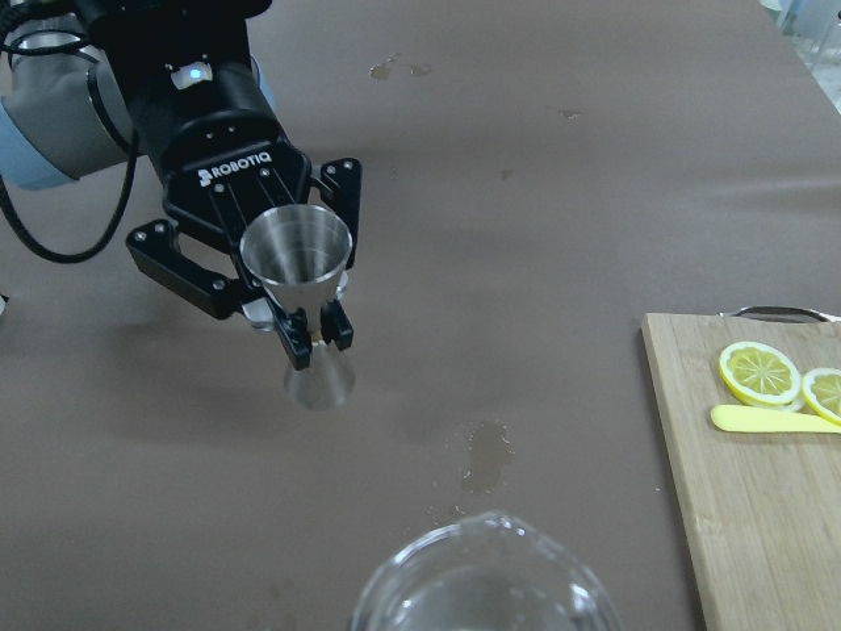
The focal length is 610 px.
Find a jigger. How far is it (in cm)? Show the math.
Pixel: (296, 246)
Edge pixels: (261, 214), (336, 288)
Apparent size = sqrt((336 - 261)^2 + (288 - 214)^2) = 105 px
Physical size: about 4.9 cm
Depth = focal length * physical size / apparent size = 610 * 4.9 / 105 = 28.5 cm
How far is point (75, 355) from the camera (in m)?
0.512
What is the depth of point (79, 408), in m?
0.477
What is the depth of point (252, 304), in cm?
31.0
